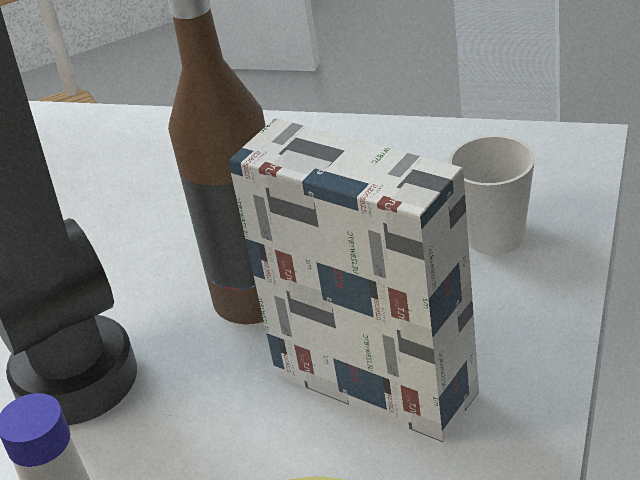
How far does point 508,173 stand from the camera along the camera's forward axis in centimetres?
105.7

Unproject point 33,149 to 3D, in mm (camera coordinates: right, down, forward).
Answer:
(-197, -62, 816)

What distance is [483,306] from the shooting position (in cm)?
100.3

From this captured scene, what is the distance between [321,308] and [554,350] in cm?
20.4

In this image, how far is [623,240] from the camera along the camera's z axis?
245.7cm

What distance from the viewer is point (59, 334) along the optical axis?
924mm

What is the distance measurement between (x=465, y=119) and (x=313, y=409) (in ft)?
1.363

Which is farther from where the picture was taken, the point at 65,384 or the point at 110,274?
the point at 110,274

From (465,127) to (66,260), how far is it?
0.483m

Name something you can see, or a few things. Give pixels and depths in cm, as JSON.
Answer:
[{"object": "box", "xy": [361, 272], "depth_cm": 82.6}]

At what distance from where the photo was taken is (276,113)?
50.43 inches

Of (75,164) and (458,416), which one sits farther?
(75,164)

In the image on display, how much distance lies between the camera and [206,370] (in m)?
0.988

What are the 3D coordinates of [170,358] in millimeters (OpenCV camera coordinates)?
(-126, 100, 1005)

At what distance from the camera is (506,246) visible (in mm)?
1046

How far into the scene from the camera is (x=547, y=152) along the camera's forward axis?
3.808ft

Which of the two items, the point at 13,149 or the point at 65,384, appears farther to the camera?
the point at 65,384

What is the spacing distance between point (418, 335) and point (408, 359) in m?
0.031
